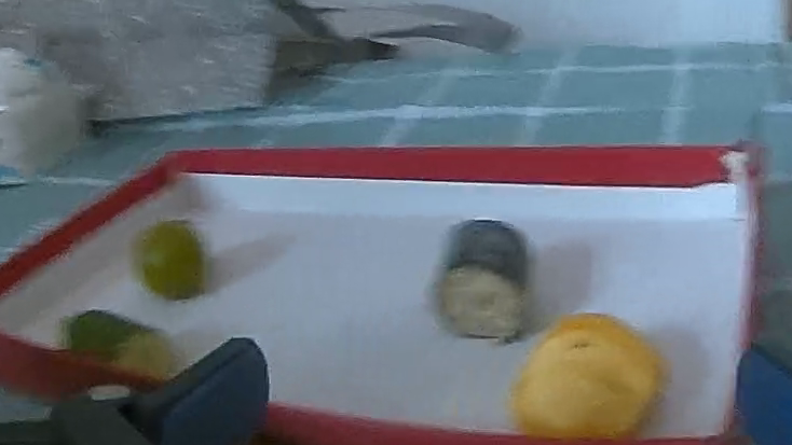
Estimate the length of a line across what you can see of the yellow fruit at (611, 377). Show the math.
Physical size ≈ 4.6 cm
Edges: (519, 373), (668, 381)
Apparent size = √((668 - 519)² + (381 - 373)²) = 149 px
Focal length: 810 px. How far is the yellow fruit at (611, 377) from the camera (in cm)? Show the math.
Depth = focal length × physical size / apparent size = 810 × 4.6 / 149 = 25.0 cm
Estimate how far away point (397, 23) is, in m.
0.700
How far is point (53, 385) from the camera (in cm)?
26.1
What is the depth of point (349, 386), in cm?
27.7
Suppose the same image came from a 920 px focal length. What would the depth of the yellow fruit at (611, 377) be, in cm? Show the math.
Depth = focal length × physical size / apparent size = 920 × 4.6 / 149 = 28.4 cm
